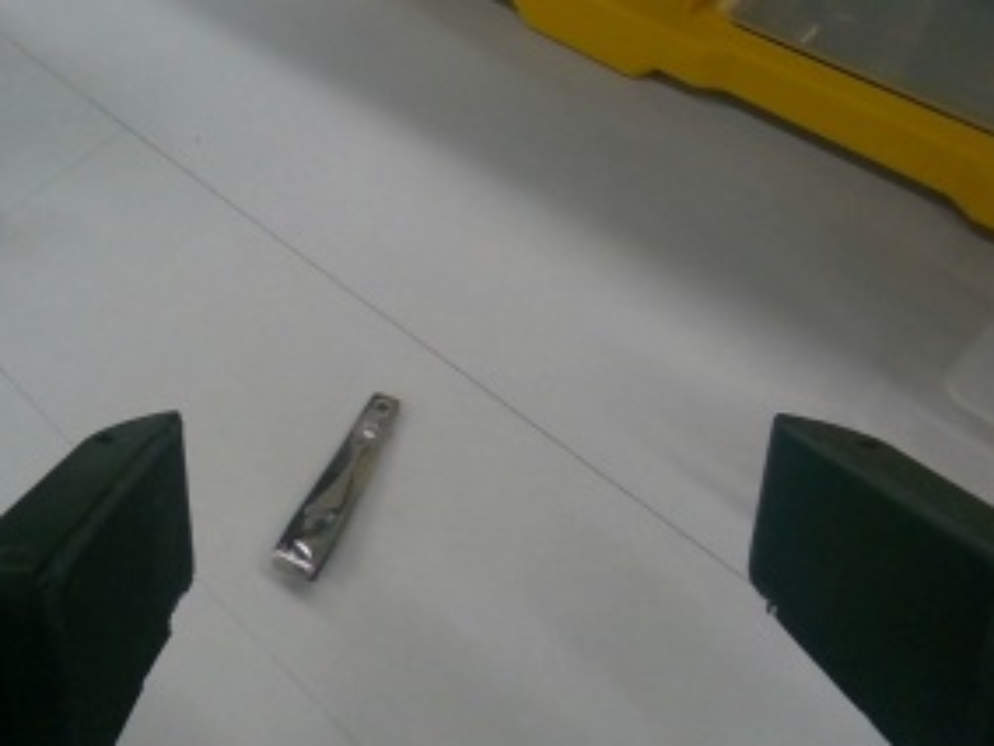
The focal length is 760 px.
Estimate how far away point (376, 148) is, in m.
0.27
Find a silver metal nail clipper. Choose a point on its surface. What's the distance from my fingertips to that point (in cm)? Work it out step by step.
Where the fingertips would meet: at (461, 464), depth ≈ 11.2 cm
Silver metal nail clipper: at (302, 551), depth ≈ 19.3 cm
Forward = object depth - fingertip depth = 19.3 - 11.2 = 8.1 cm
Right of the fingertips ≈ -3.4 cm
Down from the fingertips ≈ 2.7 cm
Total distance = √(forward² + right² + down²) = √(8.1² + (-3.4)² + 2.7²) = 9.2 cm
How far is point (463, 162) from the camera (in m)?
0.26
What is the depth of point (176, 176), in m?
0.27
